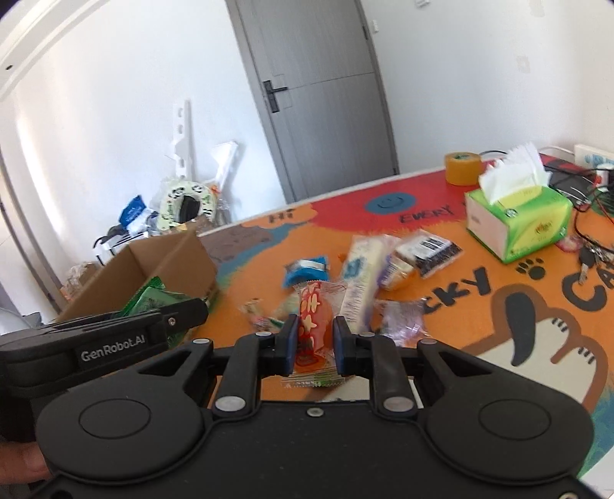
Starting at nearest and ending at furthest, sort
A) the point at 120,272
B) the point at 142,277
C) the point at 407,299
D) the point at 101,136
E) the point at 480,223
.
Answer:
the point at 407,299, the point at 480,223, the point at 120,272, the point at 142,277, the point at 101,136

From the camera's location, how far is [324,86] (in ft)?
5.537

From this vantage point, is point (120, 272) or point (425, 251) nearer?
point (425, 251)

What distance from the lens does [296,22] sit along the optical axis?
1435 millimetres

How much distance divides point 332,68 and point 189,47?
0.990 metres

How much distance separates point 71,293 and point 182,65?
7.135 ft

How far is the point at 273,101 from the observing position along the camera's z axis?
1.698 m

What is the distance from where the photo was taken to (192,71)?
1504mm

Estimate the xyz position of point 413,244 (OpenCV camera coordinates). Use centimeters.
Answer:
(11.6, -1.1, 33.0)

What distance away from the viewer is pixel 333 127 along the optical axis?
1838mm

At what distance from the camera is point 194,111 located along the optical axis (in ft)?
5.394

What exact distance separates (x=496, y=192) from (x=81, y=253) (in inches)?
115.88

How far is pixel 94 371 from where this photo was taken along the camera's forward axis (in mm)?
81

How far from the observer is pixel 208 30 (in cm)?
137.4

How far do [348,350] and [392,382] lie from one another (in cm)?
3.1

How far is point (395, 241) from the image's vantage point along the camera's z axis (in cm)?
31.8

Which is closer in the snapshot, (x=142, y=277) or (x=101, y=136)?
(x=142, y=277)

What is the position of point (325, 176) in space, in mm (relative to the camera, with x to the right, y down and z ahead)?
(73, -549, 2005)

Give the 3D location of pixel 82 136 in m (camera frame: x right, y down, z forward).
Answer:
(-1.821, -0.916, 1.533)

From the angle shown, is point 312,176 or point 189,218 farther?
point 312,176

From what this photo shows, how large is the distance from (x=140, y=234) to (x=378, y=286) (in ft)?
6.635

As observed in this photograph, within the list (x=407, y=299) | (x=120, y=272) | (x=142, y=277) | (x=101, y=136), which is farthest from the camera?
(x=101, y=136)

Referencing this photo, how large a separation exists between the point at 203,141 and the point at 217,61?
569 millimetres
